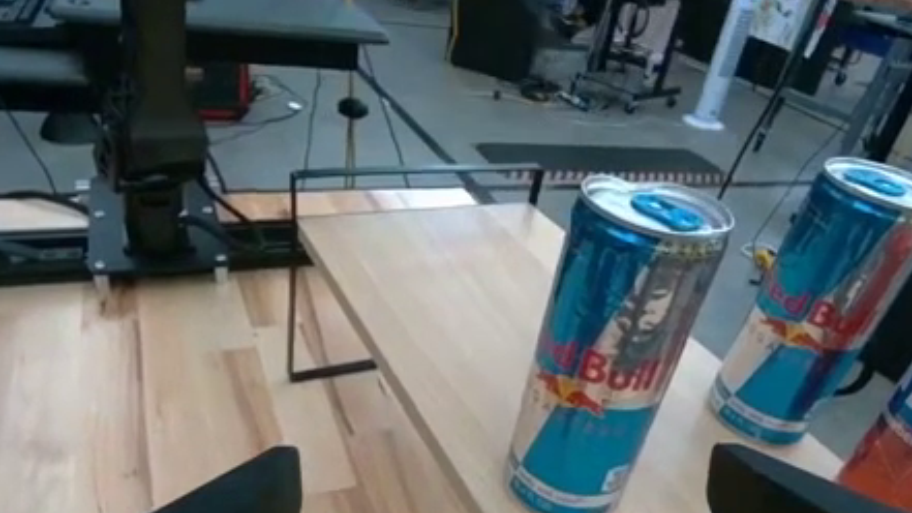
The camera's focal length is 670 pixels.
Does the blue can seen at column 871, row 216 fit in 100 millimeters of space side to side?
Yes
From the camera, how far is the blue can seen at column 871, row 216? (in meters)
0.272 meters
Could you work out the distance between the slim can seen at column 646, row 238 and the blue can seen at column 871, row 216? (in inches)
5.0 inches
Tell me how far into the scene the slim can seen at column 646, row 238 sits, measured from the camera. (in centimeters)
21.1 centimeters
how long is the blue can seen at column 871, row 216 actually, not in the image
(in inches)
5.5 inches
